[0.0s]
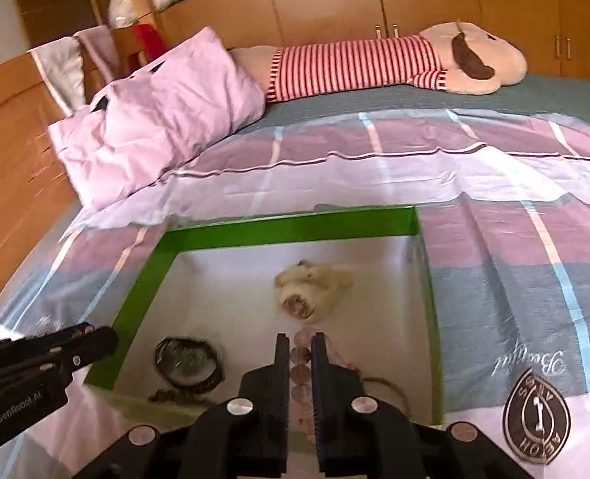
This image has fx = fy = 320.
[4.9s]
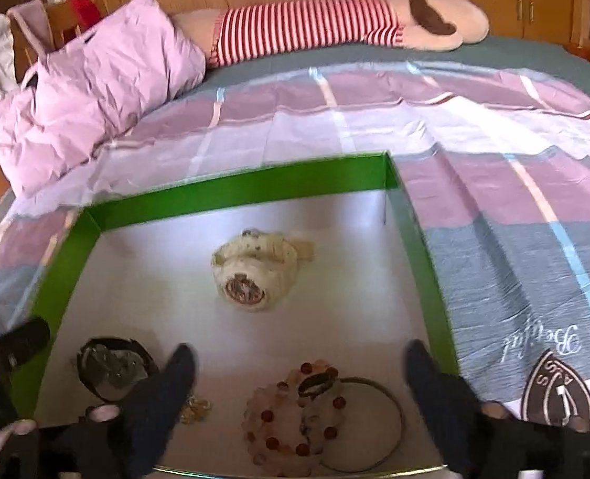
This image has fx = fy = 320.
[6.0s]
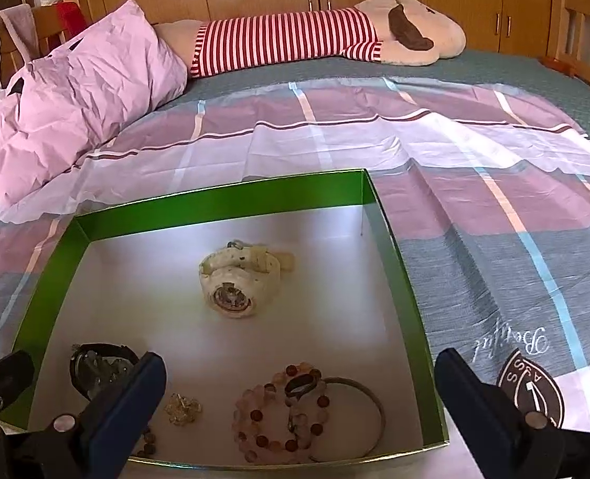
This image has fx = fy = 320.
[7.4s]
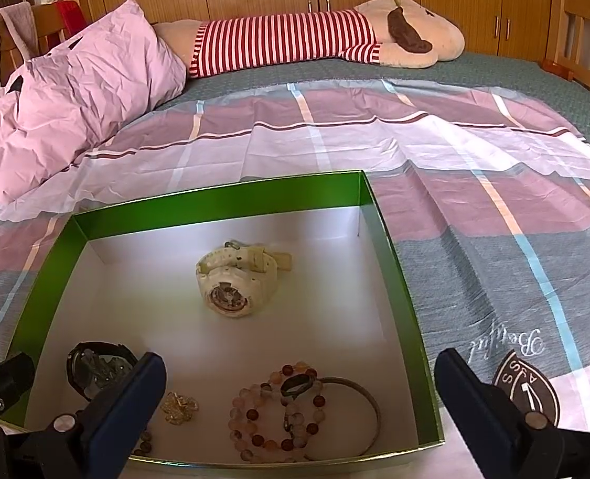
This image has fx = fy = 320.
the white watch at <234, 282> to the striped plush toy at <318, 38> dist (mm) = 844
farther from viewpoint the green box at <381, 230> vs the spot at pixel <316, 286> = spot at pixel <316, 286>
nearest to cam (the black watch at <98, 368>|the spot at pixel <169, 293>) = black watch at <98, 368>
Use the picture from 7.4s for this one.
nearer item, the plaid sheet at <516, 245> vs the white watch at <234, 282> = white watch
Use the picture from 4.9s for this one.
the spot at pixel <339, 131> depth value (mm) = 412
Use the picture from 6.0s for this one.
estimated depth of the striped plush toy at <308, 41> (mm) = 802
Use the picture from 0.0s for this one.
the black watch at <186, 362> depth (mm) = 288
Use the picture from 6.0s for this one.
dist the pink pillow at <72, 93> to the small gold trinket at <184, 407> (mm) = 649
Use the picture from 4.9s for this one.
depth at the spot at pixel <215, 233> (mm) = 284
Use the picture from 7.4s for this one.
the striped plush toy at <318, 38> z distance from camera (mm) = 800
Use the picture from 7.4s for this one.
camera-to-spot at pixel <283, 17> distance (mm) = 815
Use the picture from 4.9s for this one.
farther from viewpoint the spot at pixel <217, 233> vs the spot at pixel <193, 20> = spot at pixel <193, 20>
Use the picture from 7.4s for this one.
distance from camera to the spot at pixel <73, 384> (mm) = 187
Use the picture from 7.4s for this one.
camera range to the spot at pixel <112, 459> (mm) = 58
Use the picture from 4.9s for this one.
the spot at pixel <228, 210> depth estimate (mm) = 267
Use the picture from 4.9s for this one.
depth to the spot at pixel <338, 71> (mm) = 584
